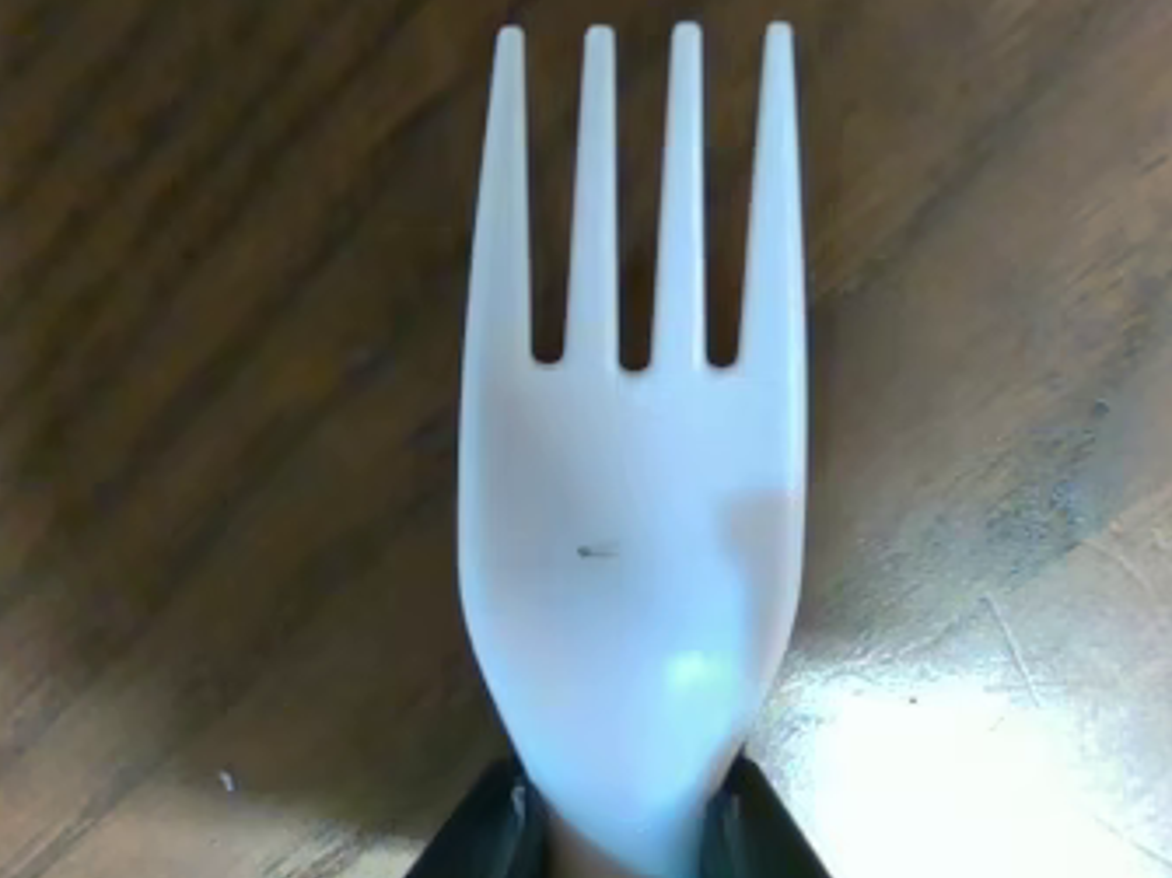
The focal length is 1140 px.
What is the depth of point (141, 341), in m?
0.084
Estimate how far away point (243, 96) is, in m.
0.078
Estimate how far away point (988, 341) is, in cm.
8.3
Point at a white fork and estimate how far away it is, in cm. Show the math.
Position in the image: (631, 470)
Edge pixels: (460, 463), (802, 463)
Size in the image = 802 - 460 = 342 px
Physical size ≈ 2.5 cm
Depth = focal length × physical size / size in the image = 1140 × 2.5 / 342 = 8.3 cm
